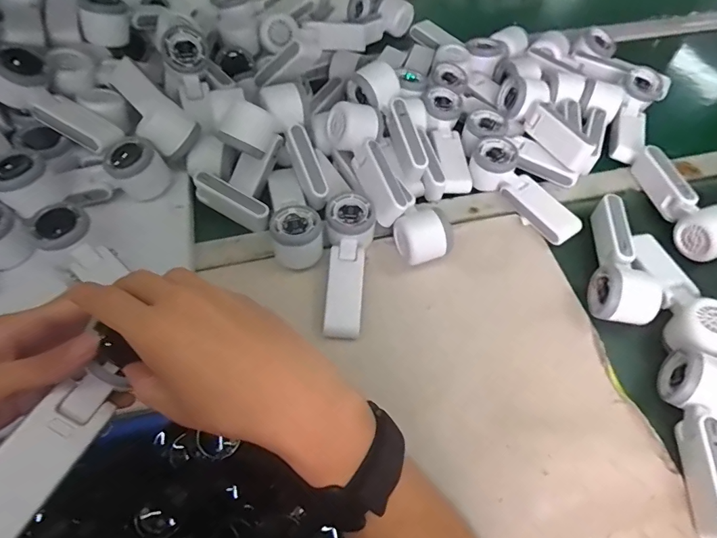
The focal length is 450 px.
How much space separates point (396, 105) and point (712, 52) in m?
1.74

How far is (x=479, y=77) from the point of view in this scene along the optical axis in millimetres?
724

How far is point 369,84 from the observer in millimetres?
587

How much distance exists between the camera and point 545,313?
51.4 cm

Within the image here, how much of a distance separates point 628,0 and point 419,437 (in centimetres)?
146.8

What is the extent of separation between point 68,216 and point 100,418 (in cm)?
26.8

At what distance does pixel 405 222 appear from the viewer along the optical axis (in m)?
0.53

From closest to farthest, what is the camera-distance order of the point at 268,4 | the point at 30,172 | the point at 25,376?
the point at 25,376, the point at 30,172, the point at 268,4

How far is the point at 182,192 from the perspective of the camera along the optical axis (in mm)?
550

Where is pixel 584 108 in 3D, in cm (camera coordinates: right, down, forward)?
(33.8, -24.0, 67.3)

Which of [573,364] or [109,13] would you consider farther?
[109,13]

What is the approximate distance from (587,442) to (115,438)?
0.44 m

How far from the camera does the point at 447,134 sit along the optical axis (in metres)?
0.66

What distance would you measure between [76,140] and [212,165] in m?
0.16

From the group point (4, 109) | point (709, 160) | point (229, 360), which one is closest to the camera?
point (229, 360)

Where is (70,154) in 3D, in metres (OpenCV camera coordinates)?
(-0.348, -0.139, 0.546)

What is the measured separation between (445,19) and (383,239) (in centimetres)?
69.5

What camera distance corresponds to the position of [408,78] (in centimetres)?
68.5

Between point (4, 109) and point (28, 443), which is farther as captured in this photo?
point (4, 109)

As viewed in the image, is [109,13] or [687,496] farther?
[109,13]

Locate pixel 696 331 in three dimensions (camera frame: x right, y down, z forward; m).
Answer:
(0.340, 0.063, 0.453)

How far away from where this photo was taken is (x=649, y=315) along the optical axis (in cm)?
47.7

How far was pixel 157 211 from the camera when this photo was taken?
549 mm
